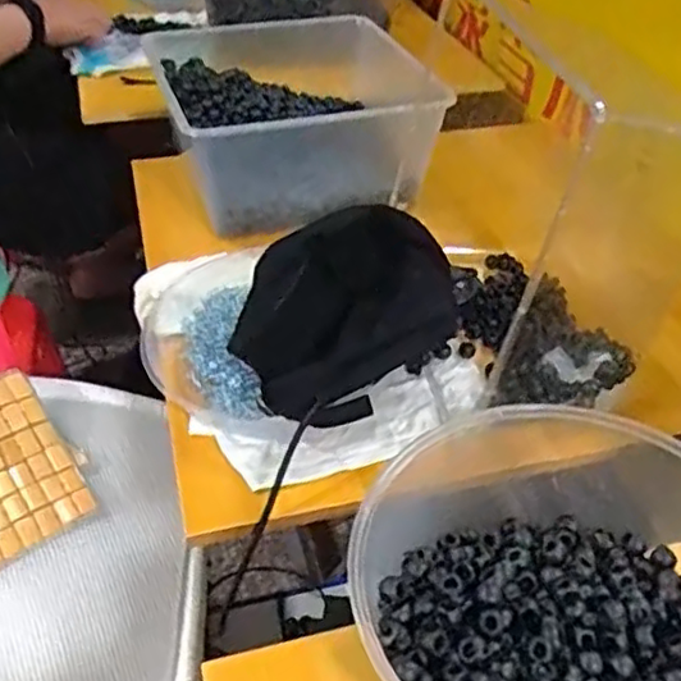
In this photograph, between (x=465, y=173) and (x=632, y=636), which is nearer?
(x=632, y=636)

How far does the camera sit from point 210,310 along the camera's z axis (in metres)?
0.750

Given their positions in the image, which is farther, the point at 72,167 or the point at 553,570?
the point at 72,167

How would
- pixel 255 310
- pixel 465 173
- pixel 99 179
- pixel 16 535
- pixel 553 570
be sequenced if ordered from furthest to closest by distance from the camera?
pixel 99 179, pixel 465 173, pixel 16 535, pixel 255 310, pixel 553 570

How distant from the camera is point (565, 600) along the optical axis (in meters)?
0.441

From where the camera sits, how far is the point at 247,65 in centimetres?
103.8

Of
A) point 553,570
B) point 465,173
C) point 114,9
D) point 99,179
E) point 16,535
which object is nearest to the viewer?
point 553,570

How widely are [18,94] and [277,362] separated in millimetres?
675

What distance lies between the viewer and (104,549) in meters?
0.746

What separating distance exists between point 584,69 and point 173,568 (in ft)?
2.698

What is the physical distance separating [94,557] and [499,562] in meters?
0.437

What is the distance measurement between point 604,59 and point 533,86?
16.3cm

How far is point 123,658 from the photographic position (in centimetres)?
67.6

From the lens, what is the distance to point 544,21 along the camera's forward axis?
109.3cm

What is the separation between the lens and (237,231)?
91.6 cm

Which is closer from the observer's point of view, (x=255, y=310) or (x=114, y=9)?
(x=255, y=310)

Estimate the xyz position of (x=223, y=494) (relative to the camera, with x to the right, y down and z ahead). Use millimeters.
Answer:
(-91, 120, 612)

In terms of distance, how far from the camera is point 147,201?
1086 mm

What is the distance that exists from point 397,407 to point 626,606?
277 mm

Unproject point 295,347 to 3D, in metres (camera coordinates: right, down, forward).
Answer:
(-0.035, 0.005, 0.613)

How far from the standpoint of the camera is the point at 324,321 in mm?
615

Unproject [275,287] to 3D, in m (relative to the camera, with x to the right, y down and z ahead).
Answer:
(-0.050, -0.041, 0.604)

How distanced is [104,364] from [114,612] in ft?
2.663
